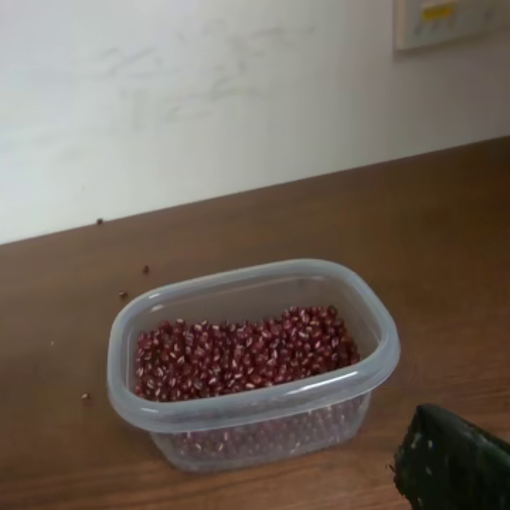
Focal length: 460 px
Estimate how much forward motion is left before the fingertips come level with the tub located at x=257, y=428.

11.0 centimetres

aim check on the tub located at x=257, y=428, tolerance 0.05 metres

No

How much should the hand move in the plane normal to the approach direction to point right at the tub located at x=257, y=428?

3.5 centimetres to the right / 11.3 centimetres down

